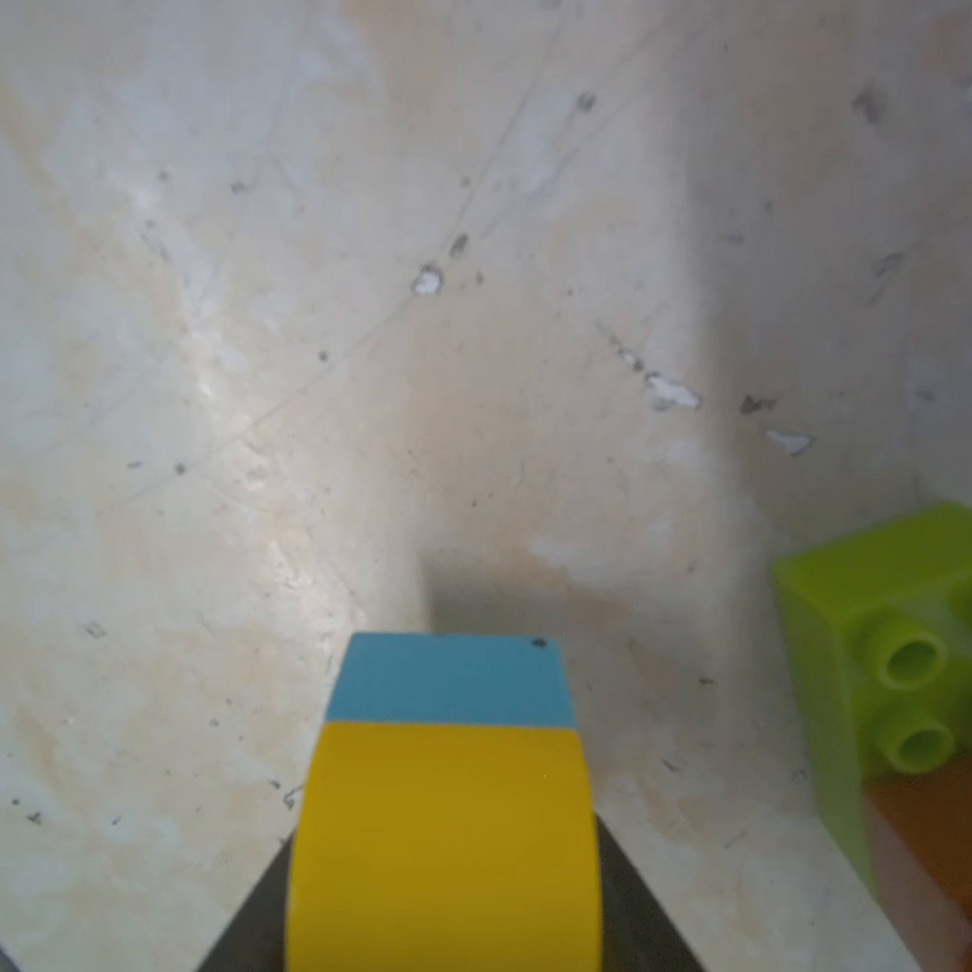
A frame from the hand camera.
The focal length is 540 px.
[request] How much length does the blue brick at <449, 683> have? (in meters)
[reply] 0.034 metres.
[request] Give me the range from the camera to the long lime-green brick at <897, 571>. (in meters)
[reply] 0.086 metres.
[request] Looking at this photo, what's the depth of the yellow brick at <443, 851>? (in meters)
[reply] 0.064 metres.
